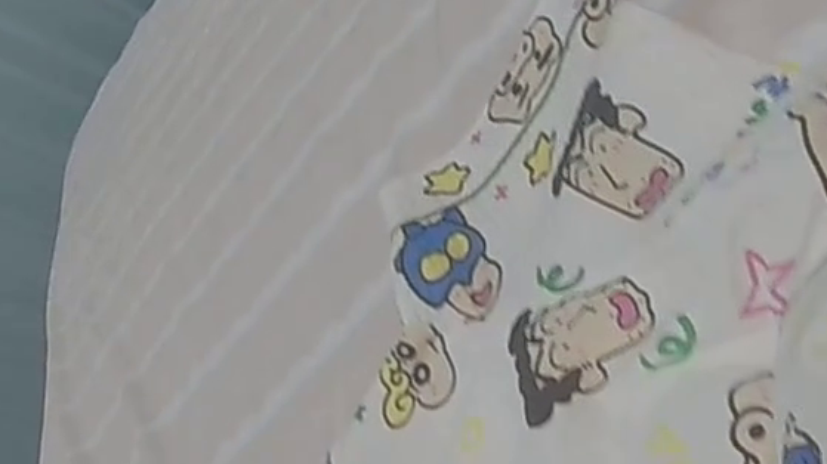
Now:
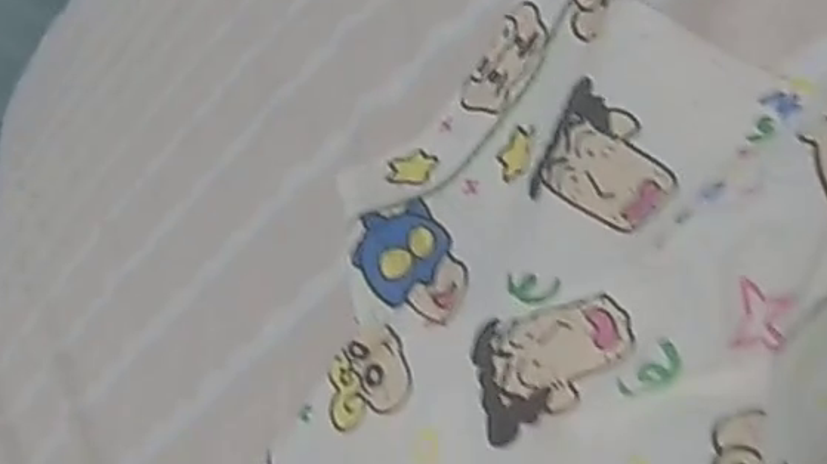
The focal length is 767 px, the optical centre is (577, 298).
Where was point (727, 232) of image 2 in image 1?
[728, 208]
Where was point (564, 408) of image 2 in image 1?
[594, 386]
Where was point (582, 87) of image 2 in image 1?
[592, 89]
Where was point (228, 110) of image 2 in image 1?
[275, 144]
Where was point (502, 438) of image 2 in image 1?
[538, 419]
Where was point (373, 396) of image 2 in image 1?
[421, 393]
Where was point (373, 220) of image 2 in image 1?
[413, 229]
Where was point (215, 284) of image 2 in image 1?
[272, 306]
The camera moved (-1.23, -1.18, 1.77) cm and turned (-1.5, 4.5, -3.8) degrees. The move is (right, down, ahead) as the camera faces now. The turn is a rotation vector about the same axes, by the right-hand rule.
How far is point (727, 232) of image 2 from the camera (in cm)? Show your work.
In image 1: (728, 208)
Lens distortion: small
With the camera's turn undone = (728, 208) rotated by (1.5, -4.5, 3.8) degrees = (673, 197)
Parallax in x = 673 - 727 = -54 px
Pixels from centre = 673 - 577 = 96 px
Depth = (focal length * move right - pixels from centre * move ahead) / parallax = (767 * (-1.23) - 96 * 1.77) / (-54) = (-943.41 - 169.92) / (-54) = -1113.33 / (-54) = 20.6 cm
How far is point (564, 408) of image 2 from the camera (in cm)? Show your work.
In image 1: (594, 386)
Lens distortion: small
With the camera's turn undone = (594, 386) rotated by (1.5, -4.5, 3.8) degrees = (529, 365)
Parallax in y = 365 - 408 = -43 px
Pixels from centre = 365 - 298 = 67 px
Depth = (focal length * move down - pixels from centre * move ahead) / parallax = (767 * (-1.18) - 67 * 1.77) / (-43) = (-905.06 - 118.59) / (-43) = -1023.65 / (-43) = 23.8 cm
